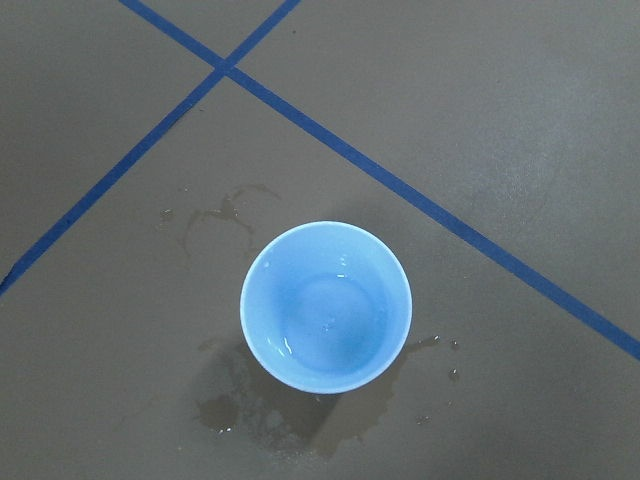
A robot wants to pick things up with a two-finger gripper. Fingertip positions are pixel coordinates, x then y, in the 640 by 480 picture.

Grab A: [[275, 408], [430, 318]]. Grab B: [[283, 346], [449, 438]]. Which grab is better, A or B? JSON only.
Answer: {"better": "A", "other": "finger_hits_object"}

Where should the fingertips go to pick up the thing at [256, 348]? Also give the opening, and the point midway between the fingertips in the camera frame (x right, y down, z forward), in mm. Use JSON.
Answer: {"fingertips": [[310, 409], [400, 257]], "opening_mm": 88, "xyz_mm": [18, 46, 231]}

